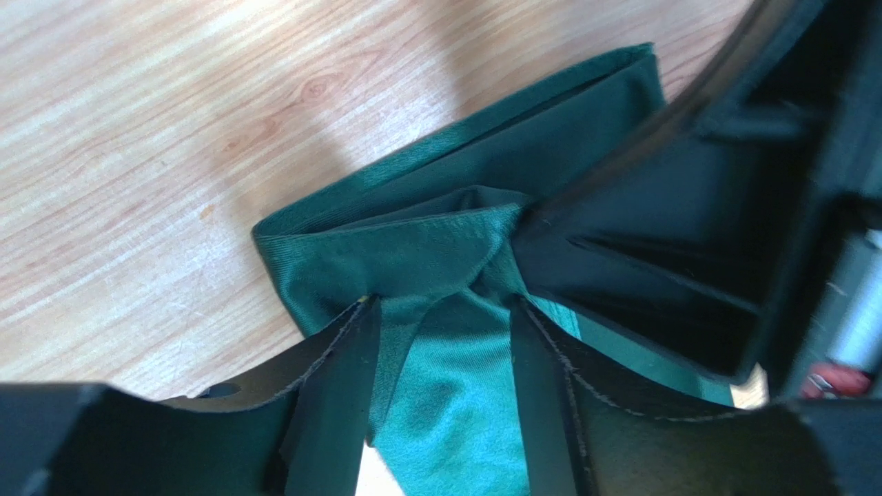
- Within 4cm, is the end effector aimed at the napkin located at (445,248)? Return a boolean.
= true
